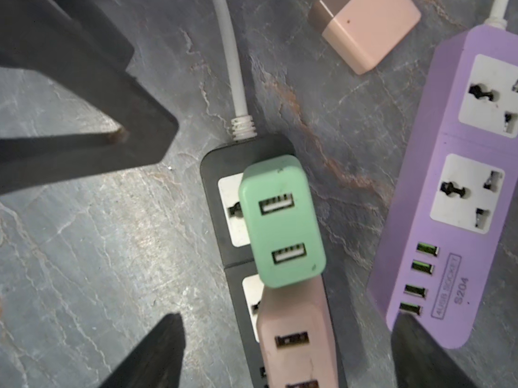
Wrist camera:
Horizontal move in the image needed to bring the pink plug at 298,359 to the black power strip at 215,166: left.
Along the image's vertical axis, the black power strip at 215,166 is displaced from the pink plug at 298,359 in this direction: up.
